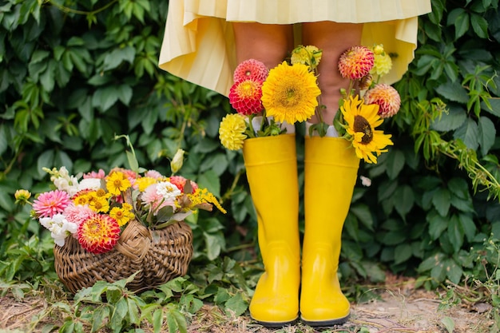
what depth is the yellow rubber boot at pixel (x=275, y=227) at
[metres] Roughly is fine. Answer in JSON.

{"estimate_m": 1.6}

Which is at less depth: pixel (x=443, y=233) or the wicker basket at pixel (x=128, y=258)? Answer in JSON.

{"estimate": "wicker basket at pixel (x=128, y=258)"}

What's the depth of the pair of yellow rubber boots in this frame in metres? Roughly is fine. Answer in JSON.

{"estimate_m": 1.6}

